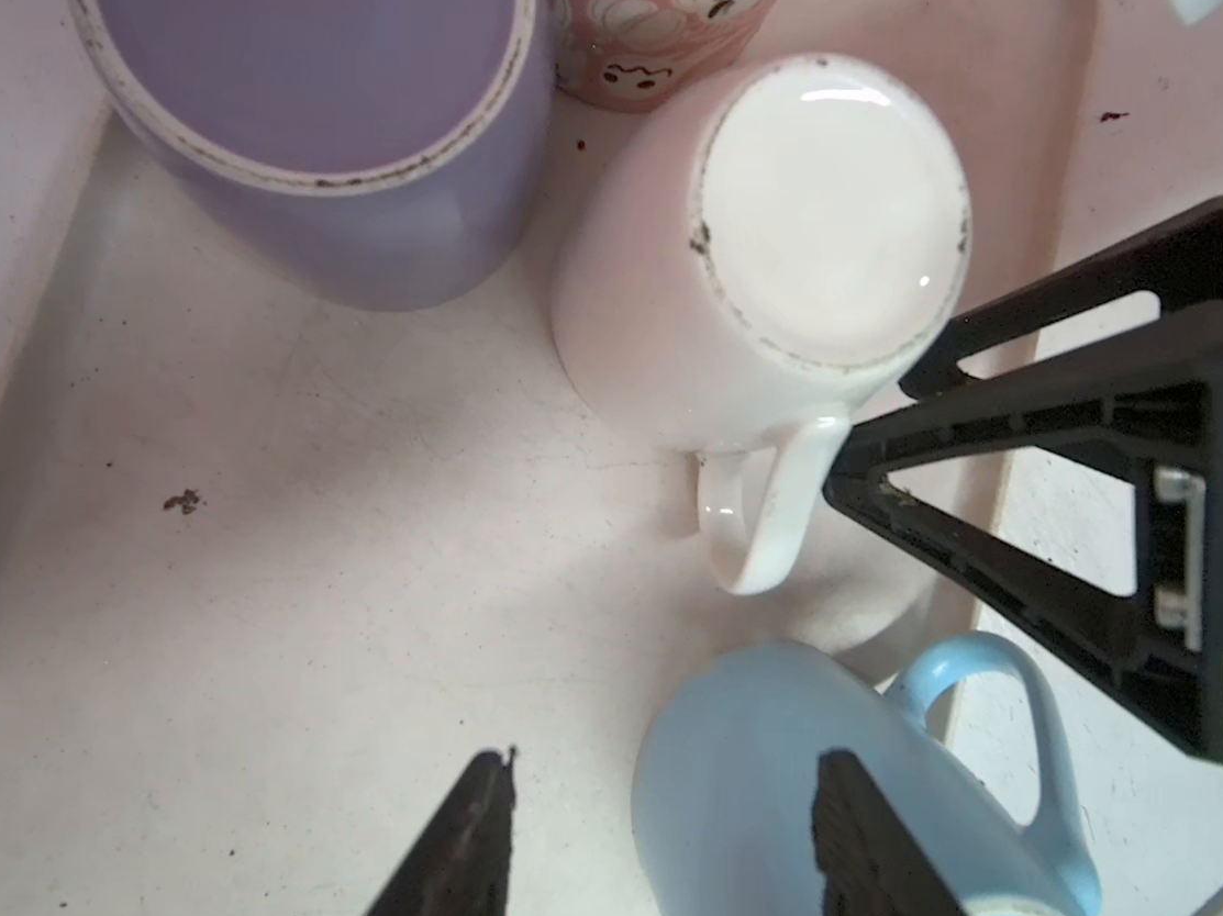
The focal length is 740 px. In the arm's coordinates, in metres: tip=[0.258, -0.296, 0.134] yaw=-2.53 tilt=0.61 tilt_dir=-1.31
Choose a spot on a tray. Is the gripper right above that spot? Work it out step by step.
Tray: at (309, 532)
Where the gripper would land: (556, 618)
Offset right in the picture ≈ -0.065 m
Offset up in the picture ≈ 0.024 m
Picture right, in the arm's axes = (cos(yaw), sin(yaw)) = (cos(-2.53), sin(-2.53)) = (-0.819, -0.574)
Picture up, in the arm's axes = (-sin(yaw), cos(yaw)) = (0.574, -0.819)
Move = offset right × picture right + offset up × picture up = -0.065 × (-0.819, -0.574) + 0.024 × (0.574, -0.819) = (0.067, 0.018) m
Goal = tip + move = (0.258, -0.296) + (0.067, 0.018) = (0.325, -0.278) m
Distance to move = √(0.067² + 0.018²) = 0.069 m
Lined up (within 0.02 m)? 0.069 ≥ 0.02, so no
